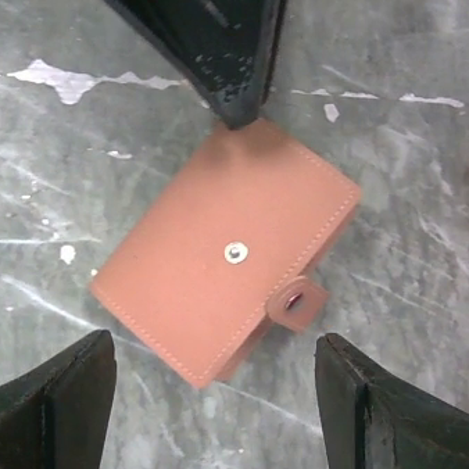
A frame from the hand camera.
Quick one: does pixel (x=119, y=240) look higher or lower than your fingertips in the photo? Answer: Pixel (x=119, y=240) is higher in the photo.
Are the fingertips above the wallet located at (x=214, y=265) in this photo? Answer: No.
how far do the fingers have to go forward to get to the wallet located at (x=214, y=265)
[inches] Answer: 2.5 in ahead.
